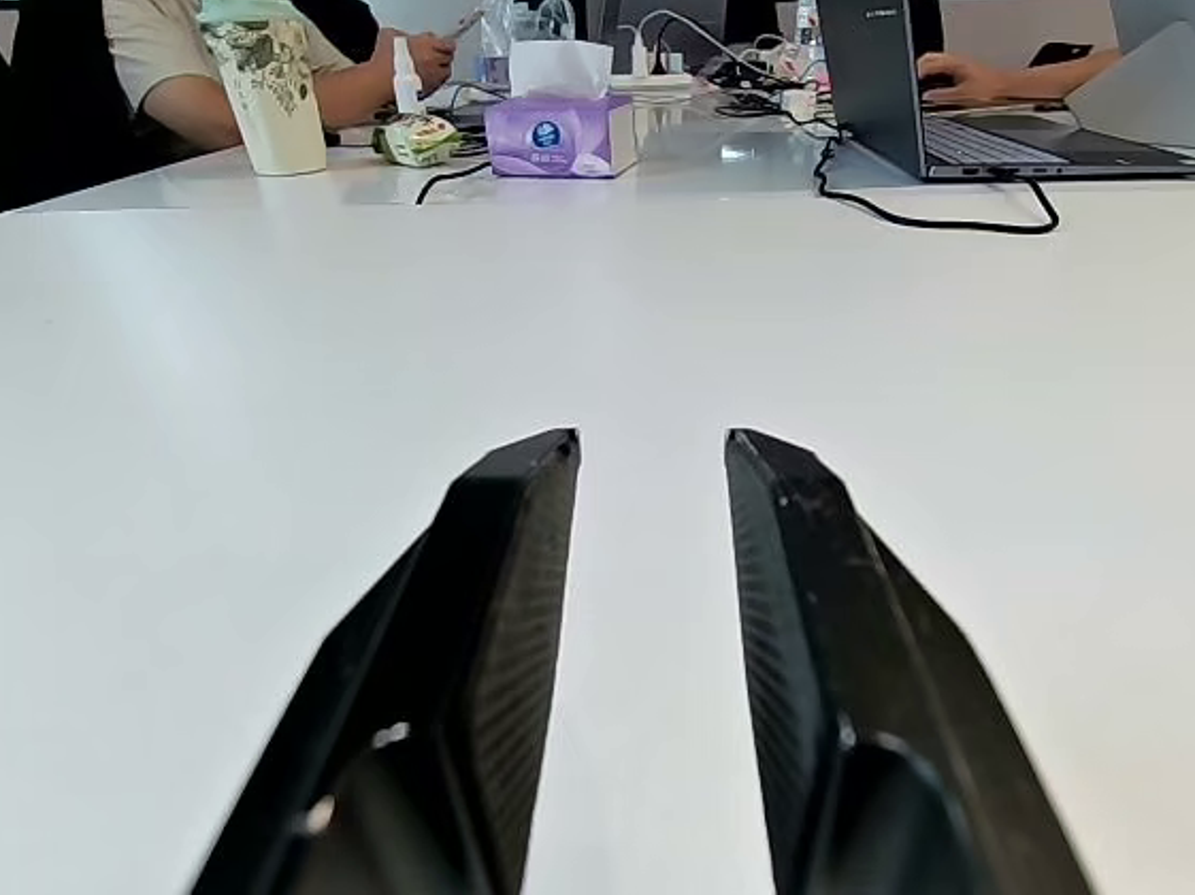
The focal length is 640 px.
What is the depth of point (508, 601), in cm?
6.3
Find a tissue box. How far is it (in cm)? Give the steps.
Location: (535, 137)
Opposite edges: (489, 140), (635, 136)
Apparent size = sqrt((635 - 489)**2 + (140 - 136)**2) = 146 px
True size ~ 14.3 cm
Distance = focal length * true size / apparent size = 640 * 14.3 / 146 = 62.7 cm
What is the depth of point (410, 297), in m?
0.349
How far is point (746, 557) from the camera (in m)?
0.083
